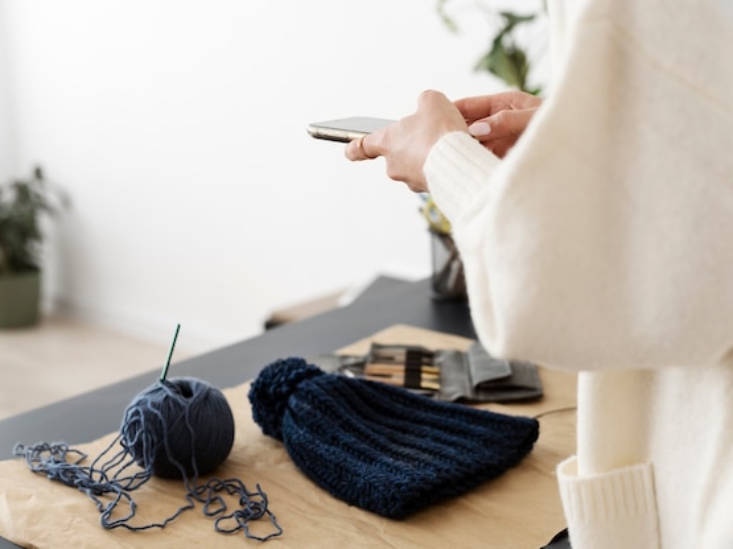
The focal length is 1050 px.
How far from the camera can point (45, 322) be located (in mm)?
3935

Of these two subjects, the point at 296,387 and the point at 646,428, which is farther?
the point at 296,387

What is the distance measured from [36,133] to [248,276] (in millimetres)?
1208

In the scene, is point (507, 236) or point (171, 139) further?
point (171, 139)

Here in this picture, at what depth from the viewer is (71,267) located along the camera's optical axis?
396cm

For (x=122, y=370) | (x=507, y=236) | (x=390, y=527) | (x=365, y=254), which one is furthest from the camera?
(x=122, y=370)

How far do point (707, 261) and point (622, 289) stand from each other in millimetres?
52

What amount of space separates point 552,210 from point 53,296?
145 inches

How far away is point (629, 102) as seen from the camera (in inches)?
24.5

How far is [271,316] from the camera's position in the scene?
2.37 meters

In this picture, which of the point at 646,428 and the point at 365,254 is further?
the point at 365,254

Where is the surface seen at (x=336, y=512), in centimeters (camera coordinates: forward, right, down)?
(104, -3, 24)

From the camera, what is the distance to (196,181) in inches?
130

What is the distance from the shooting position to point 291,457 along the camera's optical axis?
1.15 metres

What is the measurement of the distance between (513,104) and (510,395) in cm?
44

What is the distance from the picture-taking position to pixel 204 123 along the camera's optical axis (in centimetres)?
321

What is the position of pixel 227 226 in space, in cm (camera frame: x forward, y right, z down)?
(326, -43, -15)

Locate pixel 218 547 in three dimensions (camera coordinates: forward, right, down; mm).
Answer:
(978, -137, 253)

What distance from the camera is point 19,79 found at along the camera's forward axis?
391cm

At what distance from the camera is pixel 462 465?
3.56ft

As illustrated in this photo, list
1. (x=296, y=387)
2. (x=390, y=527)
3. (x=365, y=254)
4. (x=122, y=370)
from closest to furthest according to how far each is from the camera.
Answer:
(x=390, y=527) → (x=296, y=387) → (x=365, y=254) → (x=122, y=370)

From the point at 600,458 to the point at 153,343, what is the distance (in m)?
3.06

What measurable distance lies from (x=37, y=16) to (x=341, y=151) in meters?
1.55
